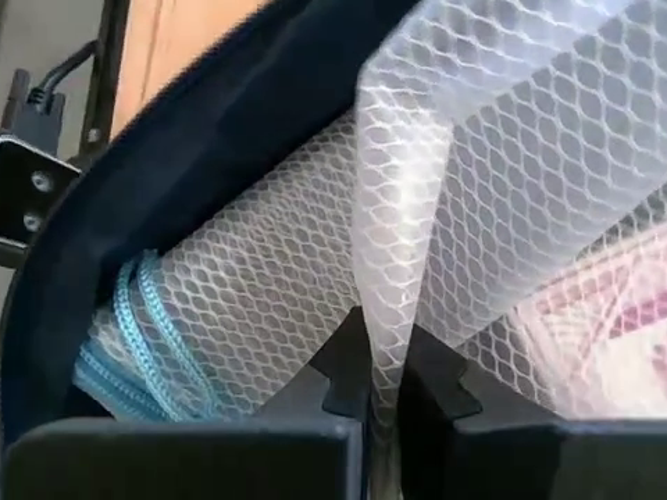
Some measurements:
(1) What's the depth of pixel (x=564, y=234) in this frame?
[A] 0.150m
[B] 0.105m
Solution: B
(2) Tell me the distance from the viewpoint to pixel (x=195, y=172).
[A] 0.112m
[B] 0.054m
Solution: A
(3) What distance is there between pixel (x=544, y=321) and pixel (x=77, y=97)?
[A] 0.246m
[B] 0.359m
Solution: A
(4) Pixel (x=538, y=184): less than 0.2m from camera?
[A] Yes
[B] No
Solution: A
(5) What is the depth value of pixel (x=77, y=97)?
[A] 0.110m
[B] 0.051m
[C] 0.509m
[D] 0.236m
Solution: D
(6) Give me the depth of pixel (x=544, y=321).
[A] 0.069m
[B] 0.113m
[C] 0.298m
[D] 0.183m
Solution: B
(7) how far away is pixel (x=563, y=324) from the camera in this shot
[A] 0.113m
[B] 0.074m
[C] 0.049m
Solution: A
